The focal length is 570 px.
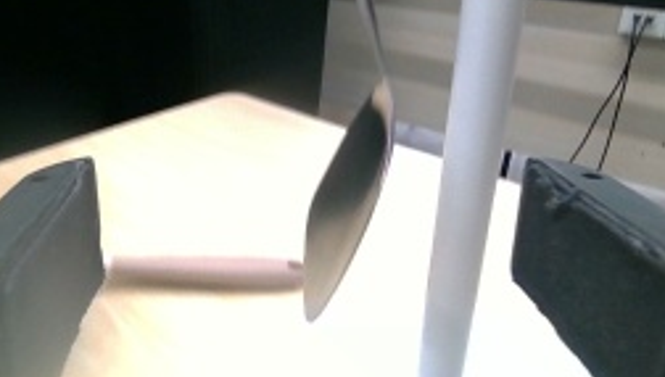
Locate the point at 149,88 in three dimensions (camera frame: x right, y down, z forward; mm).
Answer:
(-508, -278, 1525)

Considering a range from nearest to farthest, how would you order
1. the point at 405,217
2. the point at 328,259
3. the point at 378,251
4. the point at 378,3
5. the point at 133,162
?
the point at 328,259, the point at 378,251, the point at 405,217, the point at 133,162, the point at 378,3

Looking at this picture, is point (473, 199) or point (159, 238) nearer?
point (473, 199)

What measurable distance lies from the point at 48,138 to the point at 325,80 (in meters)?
0.863

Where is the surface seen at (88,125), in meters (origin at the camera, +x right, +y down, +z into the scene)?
(-0.633, -0.164, 1.413)

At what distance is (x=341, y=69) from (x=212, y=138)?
1250 millimetres

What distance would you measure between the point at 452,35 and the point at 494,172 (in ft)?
4.618

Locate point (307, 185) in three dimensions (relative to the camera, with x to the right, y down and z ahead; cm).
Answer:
(-2.3, -0.3, 49.2)

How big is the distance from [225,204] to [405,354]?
20.6cm

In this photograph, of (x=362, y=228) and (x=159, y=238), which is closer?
(x=362, y=228)

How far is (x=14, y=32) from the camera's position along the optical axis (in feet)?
3.869

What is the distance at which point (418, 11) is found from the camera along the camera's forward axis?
1.556 meters

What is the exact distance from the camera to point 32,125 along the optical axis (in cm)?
129.2

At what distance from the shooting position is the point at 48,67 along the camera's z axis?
1275 mm

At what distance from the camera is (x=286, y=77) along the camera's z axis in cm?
145.2

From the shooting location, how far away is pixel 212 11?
1.452 meters

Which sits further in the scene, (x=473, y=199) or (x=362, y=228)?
(x=473, y=199)

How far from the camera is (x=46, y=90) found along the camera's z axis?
1288mm

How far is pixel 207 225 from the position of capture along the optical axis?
0.428 meters

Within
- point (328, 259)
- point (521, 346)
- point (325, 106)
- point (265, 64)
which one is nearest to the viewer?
point (328, 259)

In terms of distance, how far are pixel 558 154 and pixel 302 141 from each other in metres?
1.067

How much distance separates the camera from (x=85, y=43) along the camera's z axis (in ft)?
4.368

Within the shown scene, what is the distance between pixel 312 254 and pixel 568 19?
131.0cm
